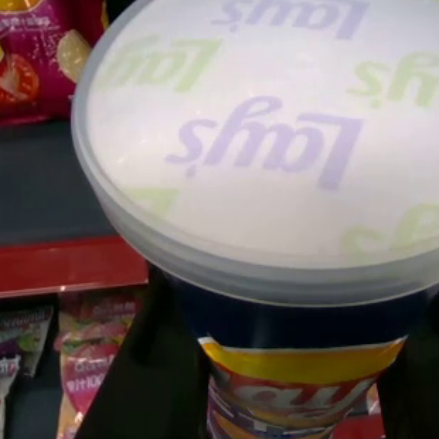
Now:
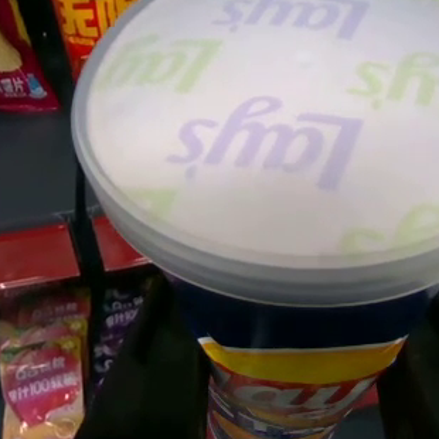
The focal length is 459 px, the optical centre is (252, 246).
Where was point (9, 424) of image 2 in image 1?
[65, 412]
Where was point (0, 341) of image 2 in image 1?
[62, 333]
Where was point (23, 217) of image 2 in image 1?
[102, 224]
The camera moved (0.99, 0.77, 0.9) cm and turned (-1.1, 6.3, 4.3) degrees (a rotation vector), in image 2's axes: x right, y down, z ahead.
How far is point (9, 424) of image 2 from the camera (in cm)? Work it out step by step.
In image 1: (65, 412)
Lens distortion: small
With the camera's turn undone = (65, 412) rotated by (1.1, -6.3, -4.3) degrees = (18, 426)
Disparity in x = 18 - 9 = 9 px, too small to triangulate
Estimated depth ≈ 61.9 cm
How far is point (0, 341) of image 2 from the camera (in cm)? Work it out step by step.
In image 1: (62, 333)
Lens distortion: small
With the camera's turn undone = (62, 333) rotated by (1.1, -6.3, -4.3) degrees = (8, 345)
Disparity in x = 8 - 0 = 8 px, too small to triangulate
Estimated depth ≈ 69.2 cm
